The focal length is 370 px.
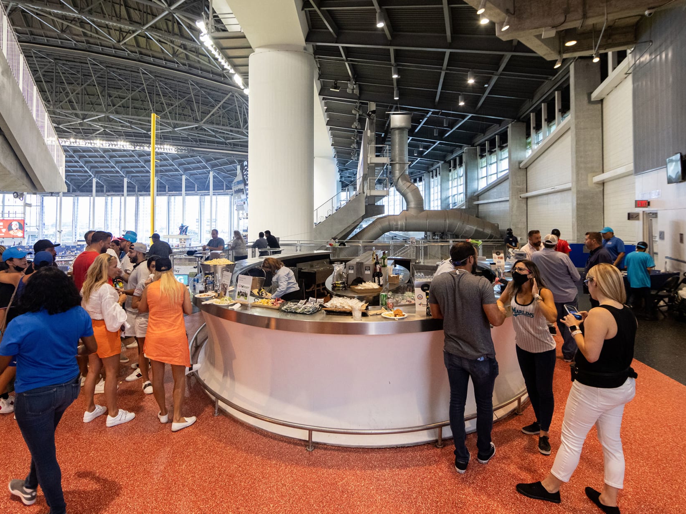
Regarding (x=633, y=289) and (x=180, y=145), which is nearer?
(x=633, y=289)

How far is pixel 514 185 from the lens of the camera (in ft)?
58.7

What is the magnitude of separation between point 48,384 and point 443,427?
2.80 m

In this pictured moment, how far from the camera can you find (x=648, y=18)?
834 centimetres

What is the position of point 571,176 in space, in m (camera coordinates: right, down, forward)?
(7.13, -2.52, 12.27)

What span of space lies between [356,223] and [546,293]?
46.2ft

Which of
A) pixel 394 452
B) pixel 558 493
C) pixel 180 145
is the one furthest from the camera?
pixel 180 145

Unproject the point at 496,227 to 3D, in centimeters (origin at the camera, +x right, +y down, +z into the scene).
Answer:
(749, -144, 1898)

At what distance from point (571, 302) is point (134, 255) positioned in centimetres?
573

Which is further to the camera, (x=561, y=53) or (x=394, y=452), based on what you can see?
(x=561, y=53)

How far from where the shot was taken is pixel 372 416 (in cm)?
306

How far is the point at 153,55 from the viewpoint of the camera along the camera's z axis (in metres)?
16.1

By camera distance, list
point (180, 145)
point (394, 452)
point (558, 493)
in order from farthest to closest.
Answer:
point (180, 145) → point (394, 452) → point (558, 493)

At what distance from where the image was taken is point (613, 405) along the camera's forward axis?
7.25 feet

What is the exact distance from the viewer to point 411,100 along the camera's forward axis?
1605 centimetres

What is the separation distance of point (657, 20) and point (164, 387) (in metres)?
11.1

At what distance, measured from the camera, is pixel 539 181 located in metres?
16.2

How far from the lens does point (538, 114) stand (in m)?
16.6

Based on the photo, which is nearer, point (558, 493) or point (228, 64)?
point (558, 493)

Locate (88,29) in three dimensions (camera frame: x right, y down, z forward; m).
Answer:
(-10.42, -9.30, 14.26)

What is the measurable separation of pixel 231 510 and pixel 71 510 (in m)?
0.99

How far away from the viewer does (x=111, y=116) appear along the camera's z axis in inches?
777

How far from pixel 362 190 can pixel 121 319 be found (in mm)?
14609
